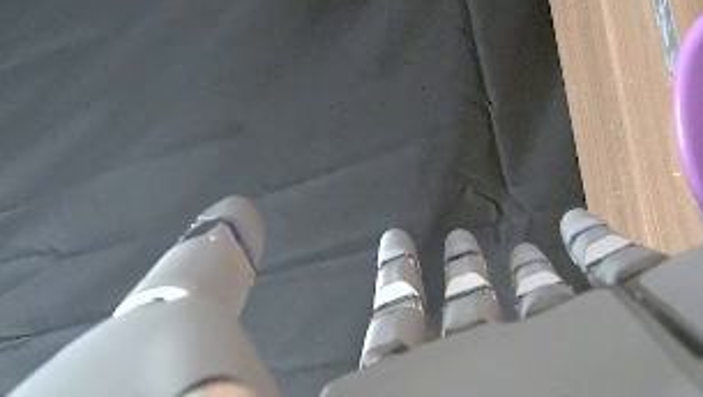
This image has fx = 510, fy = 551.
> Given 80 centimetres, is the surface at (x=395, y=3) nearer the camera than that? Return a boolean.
true
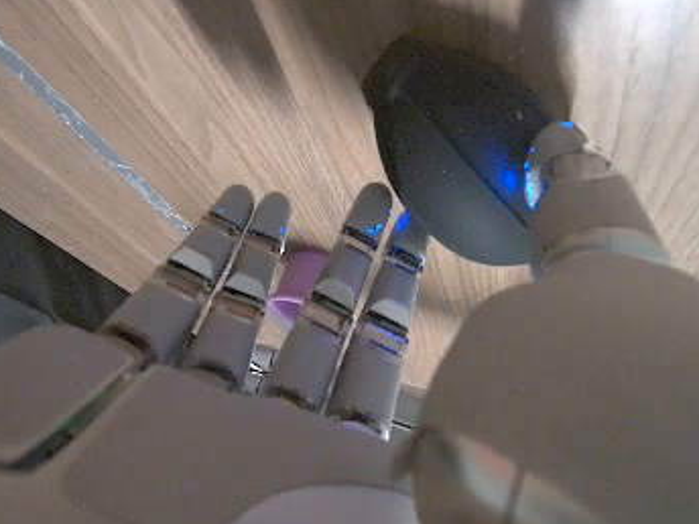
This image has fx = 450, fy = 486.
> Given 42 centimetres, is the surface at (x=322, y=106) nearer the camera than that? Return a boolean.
true
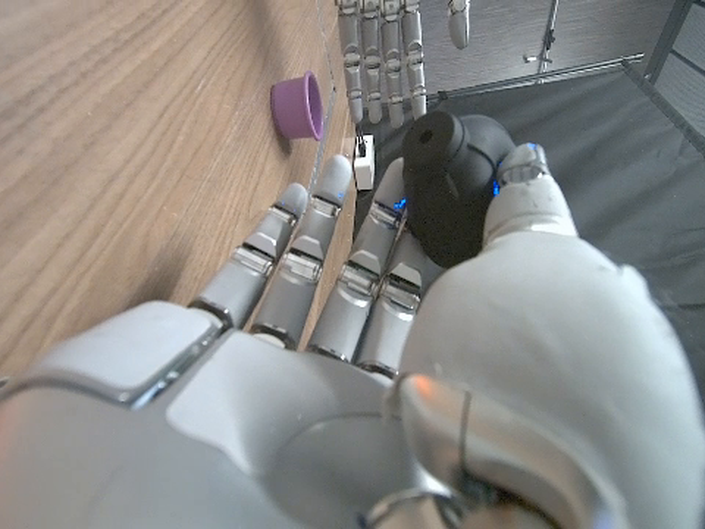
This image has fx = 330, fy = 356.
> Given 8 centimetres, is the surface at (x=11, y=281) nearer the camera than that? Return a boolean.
false
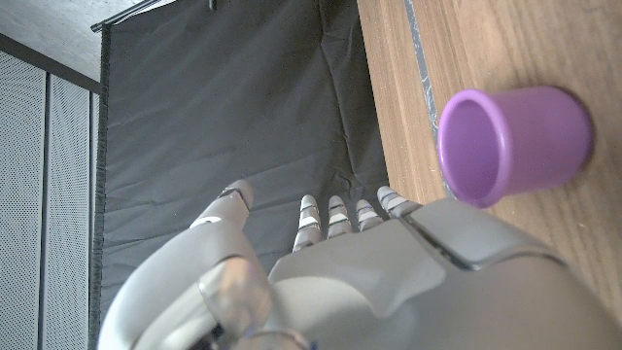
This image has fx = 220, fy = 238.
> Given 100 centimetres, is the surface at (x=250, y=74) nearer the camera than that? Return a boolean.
true
